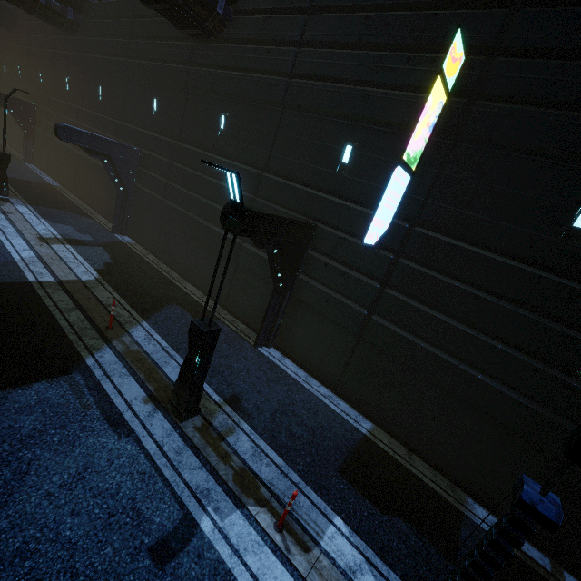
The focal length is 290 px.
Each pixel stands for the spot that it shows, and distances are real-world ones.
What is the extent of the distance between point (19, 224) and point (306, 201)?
13729mm

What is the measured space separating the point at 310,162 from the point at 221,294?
263 inches

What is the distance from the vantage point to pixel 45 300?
921 centimetres

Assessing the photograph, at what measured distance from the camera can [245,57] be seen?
11070mm

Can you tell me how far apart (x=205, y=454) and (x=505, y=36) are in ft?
37.9

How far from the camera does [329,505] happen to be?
20.2ft

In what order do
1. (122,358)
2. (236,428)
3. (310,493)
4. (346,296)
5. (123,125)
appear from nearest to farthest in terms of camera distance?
1. (310,493)
2. (236,428)
3. (122,358)
4. (346,296)
5. (123,125)

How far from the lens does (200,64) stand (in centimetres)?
1261

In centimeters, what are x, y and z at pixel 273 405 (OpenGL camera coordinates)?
(-48, -330, -835)

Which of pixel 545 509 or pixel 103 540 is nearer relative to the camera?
pixel 545 509

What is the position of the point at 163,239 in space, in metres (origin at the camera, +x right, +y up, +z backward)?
(-6.72, 2.72, -15.41)

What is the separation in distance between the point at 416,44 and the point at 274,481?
446 inches

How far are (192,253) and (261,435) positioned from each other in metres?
9.58

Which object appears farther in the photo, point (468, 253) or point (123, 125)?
point (123, 125)

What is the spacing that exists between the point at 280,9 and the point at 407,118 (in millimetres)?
6503

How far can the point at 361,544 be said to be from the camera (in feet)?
18.6

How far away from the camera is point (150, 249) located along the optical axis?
53.3 feet

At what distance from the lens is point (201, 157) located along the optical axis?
12.9 metres

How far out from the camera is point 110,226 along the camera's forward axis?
17.8m

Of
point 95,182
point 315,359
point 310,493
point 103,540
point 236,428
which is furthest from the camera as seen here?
point 95,182

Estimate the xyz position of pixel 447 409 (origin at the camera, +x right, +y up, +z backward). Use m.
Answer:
(4.33, -3.30, -8.02)

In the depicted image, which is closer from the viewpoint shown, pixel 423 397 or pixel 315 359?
pixel 423 397

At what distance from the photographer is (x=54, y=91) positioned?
74.5 ft
